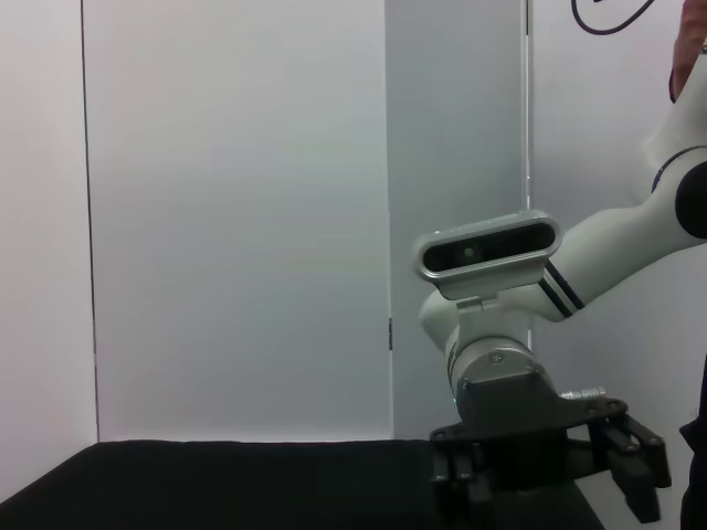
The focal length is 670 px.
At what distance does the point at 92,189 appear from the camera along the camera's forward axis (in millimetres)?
848

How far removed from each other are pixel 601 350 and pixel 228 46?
0.922 meters

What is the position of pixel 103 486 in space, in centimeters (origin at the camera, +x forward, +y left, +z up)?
(73.9, 26.4, -23.8)

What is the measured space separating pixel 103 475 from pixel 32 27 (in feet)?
1.667

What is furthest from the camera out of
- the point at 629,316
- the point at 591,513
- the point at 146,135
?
the point at 629,316

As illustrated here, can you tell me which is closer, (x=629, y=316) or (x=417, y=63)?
(x=417, y=63)

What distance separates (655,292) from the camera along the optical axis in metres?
1.314

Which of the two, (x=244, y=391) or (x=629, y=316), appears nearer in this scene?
(x=244, y=391)

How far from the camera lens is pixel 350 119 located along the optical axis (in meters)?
0.864

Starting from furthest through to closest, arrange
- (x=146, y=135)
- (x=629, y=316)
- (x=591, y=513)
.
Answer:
(x=629, y=316) > (x=146, y=135) > (x=591, y=513)

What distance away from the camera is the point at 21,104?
728mm

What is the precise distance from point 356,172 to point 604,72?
404 millimetres

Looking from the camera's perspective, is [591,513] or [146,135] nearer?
[591,513]

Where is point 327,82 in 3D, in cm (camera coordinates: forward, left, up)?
(85.7, 2.4, 23.6)

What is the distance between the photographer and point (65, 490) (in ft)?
2.394

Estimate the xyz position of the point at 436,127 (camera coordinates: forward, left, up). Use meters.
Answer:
(0.878, -0.118, 0.183)

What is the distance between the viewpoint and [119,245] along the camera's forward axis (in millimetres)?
857

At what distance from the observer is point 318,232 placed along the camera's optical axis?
0.873 meters

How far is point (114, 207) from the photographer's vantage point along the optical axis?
0.852 metres

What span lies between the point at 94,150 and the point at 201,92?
152mm

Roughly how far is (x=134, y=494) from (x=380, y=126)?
1.715 ft

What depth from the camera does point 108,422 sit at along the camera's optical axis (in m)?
0.880

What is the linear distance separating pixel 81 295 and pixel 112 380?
12.0cm
